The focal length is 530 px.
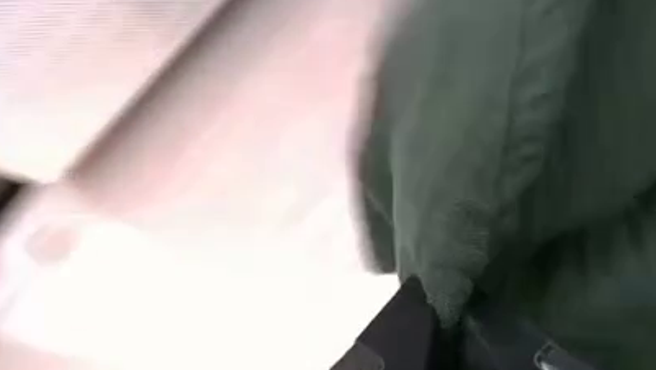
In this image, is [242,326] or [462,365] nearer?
[462,365]

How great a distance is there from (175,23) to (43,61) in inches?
3.59

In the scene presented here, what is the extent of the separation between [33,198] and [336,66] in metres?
0.28

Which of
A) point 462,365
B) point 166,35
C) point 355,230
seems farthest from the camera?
point 166,35

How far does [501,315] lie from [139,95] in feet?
1.36

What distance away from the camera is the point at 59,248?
1.348ft

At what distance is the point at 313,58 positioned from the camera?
36.2cm

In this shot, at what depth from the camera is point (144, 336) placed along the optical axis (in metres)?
0.33

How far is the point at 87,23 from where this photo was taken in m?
0.37

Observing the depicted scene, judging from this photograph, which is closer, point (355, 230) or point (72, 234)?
point (355, 230)

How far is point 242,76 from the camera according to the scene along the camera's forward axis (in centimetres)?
39.1

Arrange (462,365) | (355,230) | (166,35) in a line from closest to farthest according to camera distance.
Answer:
1. (462,365)
2. (355,230)
3. (166,35)

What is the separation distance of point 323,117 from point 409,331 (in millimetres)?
264

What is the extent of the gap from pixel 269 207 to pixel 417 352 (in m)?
0.26

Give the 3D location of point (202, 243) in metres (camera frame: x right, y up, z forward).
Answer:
(-0.077, -0.036, 0.337)

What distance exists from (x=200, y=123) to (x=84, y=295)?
0.460 ft

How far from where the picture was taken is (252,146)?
1.160 ft

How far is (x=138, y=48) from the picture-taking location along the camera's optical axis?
0.40 m

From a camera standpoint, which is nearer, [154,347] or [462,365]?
[462,365]

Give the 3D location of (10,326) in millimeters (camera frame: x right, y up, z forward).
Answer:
(-226, -102, 401)

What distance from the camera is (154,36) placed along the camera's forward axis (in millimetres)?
403

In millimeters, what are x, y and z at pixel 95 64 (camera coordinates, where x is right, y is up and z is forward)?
(-159, 83, 390)

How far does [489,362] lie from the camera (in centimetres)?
6.8
